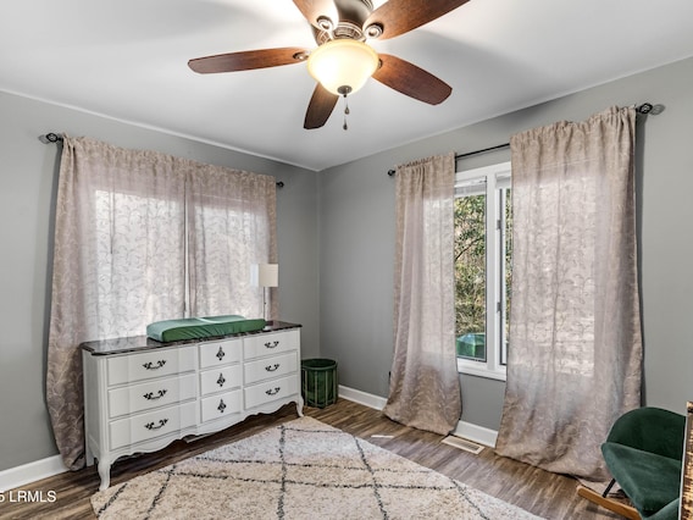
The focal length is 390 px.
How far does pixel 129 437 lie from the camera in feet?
8.36

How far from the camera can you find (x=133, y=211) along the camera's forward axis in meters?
3.04

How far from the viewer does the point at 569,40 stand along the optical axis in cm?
200

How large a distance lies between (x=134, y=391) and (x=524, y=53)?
314 cm

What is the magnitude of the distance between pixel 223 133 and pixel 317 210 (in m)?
1.44

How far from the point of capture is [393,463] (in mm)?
2707

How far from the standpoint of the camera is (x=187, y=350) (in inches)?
111

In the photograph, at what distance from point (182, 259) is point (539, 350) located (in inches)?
113

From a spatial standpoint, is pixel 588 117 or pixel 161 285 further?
pixel 161 285

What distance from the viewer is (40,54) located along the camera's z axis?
2.12m

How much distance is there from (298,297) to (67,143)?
7.94 feet

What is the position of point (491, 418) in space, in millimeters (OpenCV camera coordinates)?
(1133, 1236, 3009)

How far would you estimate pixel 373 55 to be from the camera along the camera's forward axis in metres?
1.57

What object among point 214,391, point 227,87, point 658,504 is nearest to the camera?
point 658,504

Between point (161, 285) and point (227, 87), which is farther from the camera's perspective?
point (161, 285)

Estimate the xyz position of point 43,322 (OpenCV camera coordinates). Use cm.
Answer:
(-207, 43, 267)

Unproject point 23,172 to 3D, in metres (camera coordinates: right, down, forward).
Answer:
(-2.16, -0.58, 2.62)

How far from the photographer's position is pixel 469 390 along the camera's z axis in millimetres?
3145

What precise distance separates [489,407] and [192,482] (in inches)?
86.4

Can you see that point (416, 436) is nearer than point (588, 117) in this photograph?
No

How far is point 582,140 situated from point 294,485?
9.46ft

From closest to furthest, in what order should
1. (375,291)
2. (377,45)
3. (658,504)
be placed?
(658,504) → (377,45) → (375,291)

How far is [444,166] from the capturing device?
325 cm
